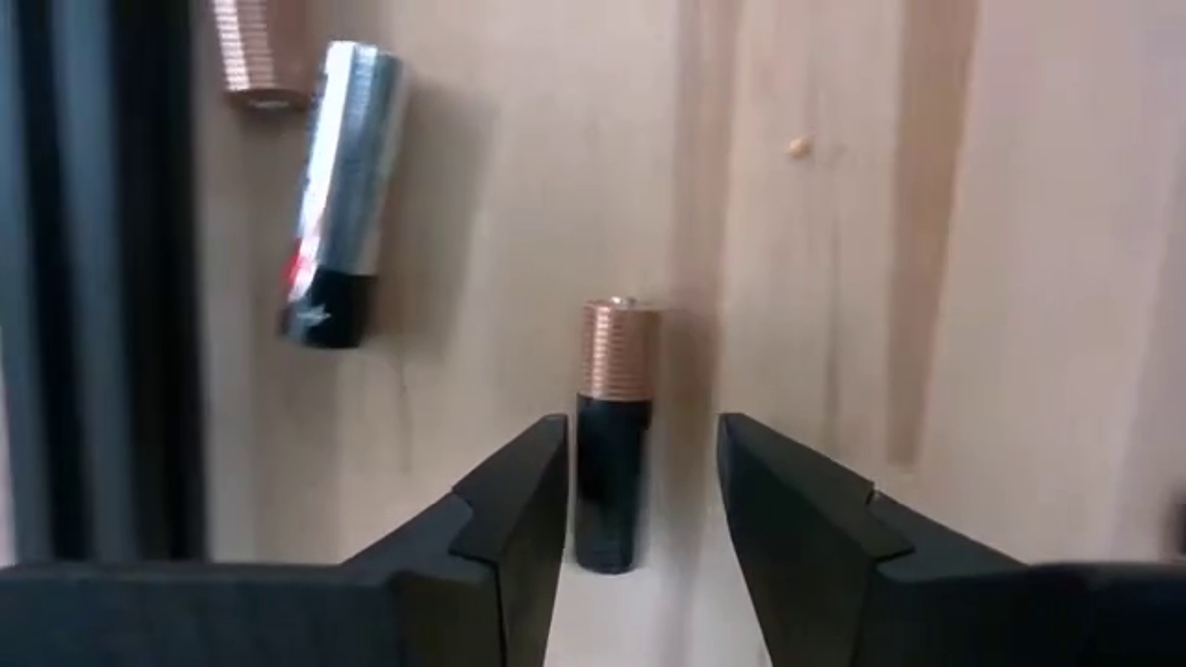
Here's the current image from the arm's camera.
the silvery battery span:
4.9 cm.
